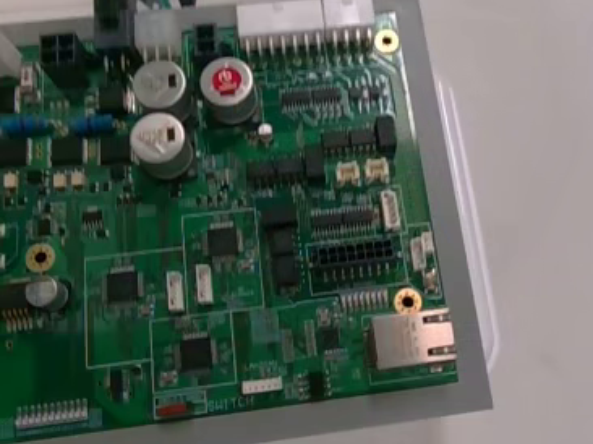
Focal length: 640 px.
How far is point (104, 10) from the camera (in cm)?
22.5
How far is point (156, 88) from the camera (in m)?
0.21
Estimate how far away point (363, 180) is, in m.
0.23
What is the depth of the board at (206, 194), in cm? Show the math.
Real span: about 13.9 cm
Edge pixels: (189, 29), (229, 413)
Span in the image = sqrt((229 - 189)^2 + (413 - 29)^2) = 386 px
Distance = focal length * real span / span in the image = 640 * 13.9 / 386 = 23.0 cm
